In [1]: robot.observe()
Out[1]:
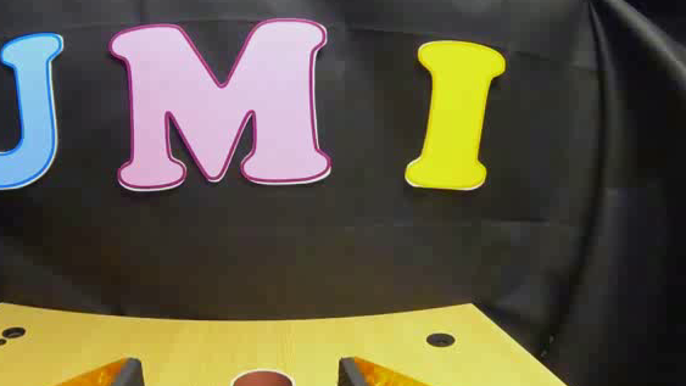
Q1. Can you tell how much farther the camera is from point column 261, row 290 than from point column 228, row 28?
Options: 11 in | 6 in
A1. 6 in

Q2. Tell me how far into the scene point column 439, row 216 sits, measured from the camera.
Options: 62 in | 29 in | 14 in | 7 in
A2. 29 in

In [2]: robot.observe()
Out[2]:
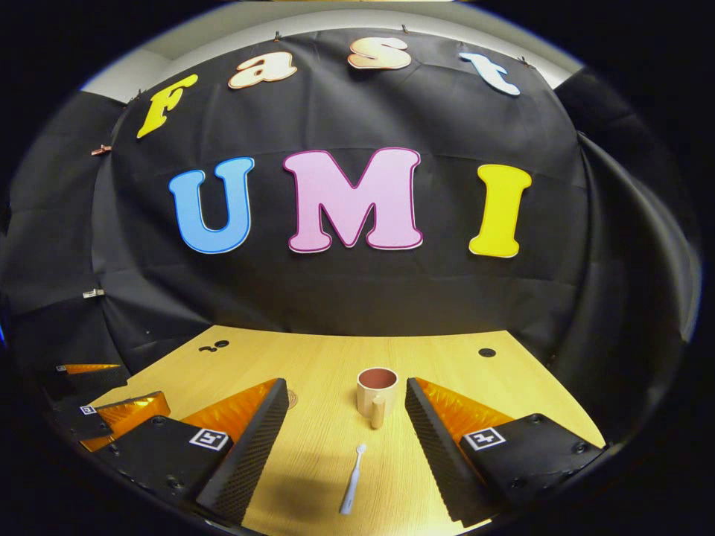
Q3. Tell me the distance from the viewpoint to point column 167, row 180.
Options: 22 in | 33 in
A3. 22 in

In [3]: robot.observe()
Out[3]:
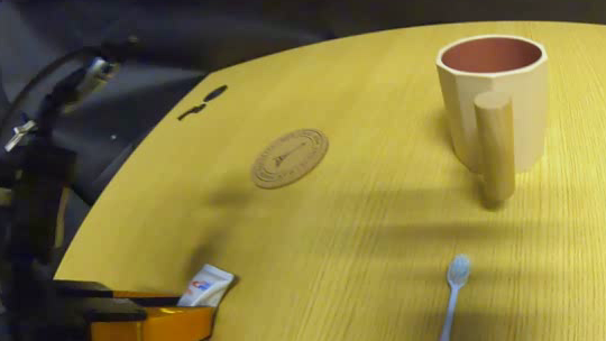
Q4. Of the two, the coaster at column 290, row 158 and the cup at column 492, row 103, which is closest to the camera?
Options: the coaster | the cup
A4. the cup

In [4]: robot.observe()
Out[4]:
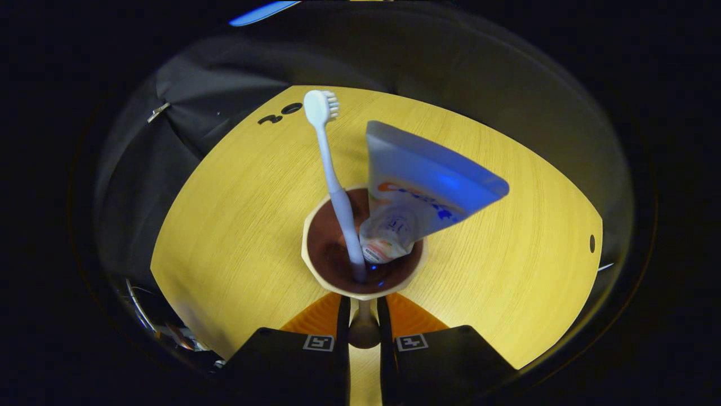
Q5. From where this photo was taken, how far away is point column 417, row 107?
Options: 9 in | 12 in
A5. 12 in

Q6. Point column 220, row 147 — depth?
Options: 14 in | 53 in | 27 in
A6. 14 in

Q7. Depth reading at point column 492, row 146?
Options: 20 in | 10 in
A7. 10 in

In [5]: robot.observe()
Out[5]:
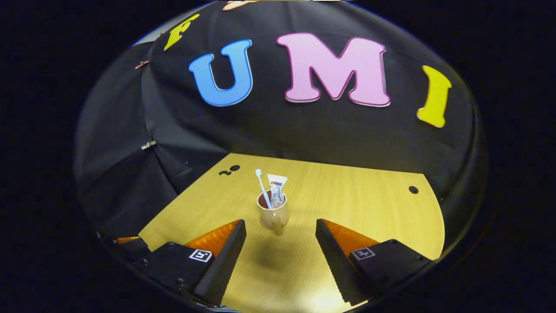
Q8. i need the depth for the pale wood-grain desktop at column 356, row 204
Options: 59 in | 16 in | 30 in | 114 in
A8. 16 in

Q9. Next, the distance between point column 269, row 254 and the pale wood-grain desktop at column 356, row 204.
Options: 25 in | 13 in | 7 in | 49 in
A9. 13 in

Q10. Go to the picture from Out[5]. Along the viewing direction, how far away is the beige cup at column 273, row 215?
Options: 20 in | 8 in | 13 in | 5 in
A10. 13 in

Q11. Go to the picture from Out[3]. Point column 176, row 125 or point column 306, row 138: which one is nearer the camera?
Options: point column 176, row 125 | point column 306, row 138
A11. point column 306, row 138

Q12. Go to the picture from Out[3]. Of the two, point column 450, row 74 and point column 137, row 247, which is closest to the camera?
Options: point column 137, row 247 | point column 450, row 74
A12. point column 450, row 74

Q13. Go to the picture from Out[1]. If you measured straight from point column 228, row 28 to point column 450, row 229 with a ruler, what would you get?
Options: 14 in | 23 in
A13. 23 in

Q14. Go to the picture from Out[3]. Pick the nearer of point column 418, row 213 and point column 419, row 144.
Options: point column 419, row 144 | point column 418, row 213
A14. point column 418, row 213

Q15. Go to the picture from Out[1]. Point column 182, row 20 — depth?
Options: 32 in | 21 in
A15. 21 in

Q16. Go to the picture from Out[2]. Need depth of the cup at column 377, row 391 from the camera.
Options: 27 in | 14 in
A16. 14 in

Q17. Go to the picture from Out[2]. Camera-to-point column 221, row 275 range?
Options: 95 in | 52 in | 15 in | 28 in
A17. 28 in

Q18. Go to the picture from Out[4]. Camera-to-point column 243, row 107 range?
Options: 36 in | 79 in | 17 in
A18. 17 in

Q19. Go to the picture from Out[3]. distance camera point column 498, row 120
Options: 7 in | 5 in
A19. 7 in

